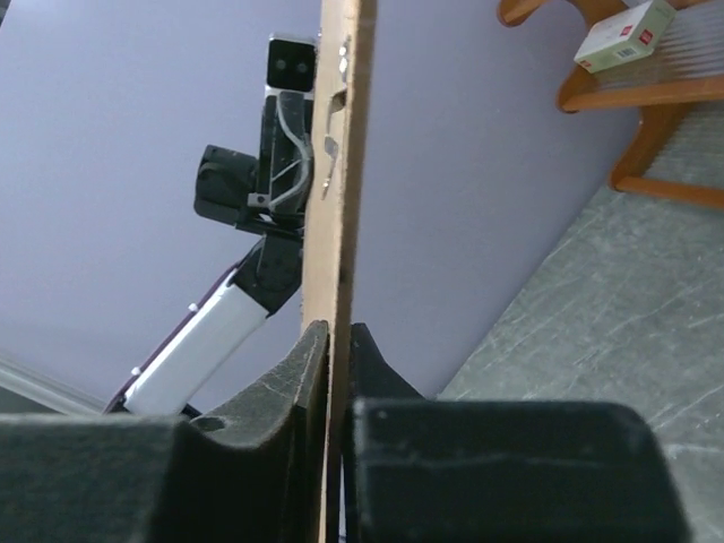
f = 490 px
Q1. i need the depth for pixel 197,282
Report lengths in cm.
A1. roughly 79.1 cm

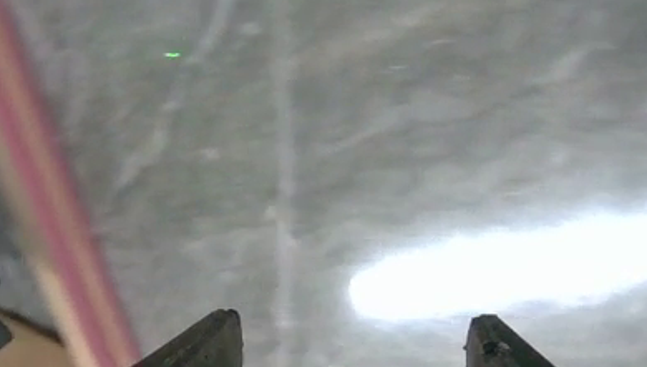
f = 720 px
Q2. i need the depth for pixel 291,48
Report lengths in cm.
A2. roughly 24.4 cm

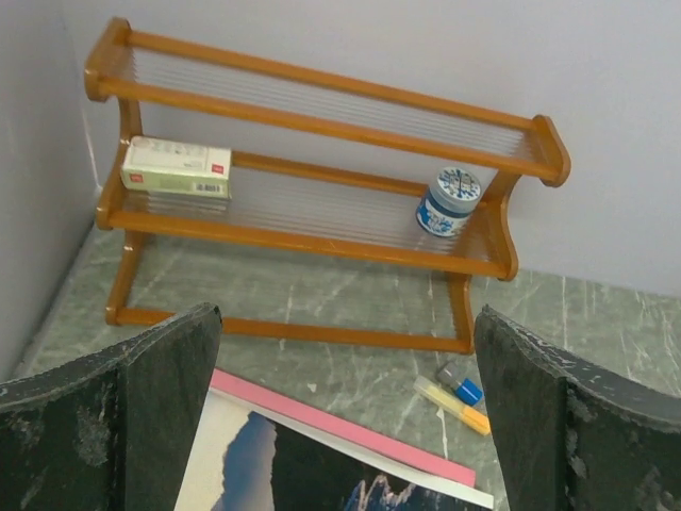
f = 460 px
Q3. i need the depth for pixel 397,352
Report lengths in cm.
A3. roughly 65.7 cm

